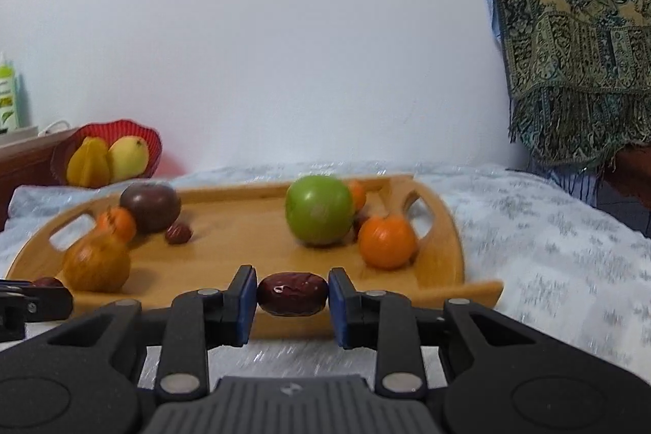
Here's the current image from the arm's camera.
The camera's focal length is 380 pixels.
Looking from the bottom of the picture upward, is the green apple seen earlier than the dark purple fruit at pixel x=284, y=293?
no
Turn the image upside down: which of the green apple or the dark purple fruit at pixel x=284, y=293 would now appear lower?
the green apple
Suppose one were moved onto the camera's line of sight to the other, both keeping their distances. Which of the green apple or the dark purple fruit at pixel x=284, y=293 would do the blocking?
the dark purple fruit
